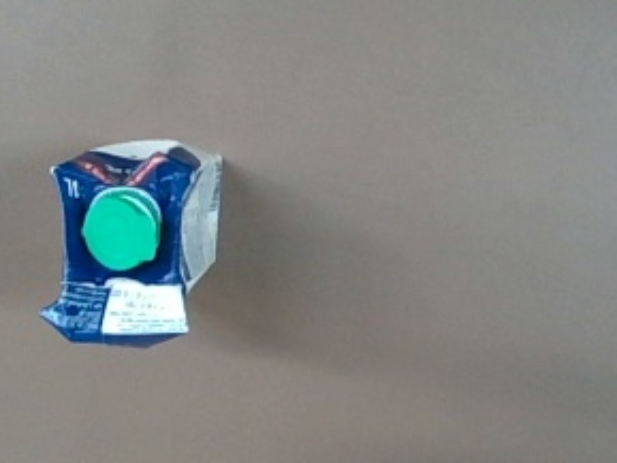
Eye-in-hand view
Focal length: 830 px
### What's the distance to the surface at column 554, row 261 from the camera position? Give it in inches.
Somewhere near 21.4 inches.

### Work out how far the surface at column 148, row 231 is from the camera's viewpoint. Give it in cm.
About 33.8 centimetres from the camera.

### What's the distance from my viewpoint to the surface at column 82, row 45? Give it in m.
0.514 metres or so.

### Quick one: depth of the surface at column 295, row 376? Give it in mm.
I'd estimate 550 millimetres.

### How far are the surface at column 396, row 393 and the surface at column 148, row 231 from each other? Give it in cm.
About 27.2 centimetres apart.

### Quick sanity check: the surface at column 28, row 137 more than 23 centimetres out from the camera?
yes

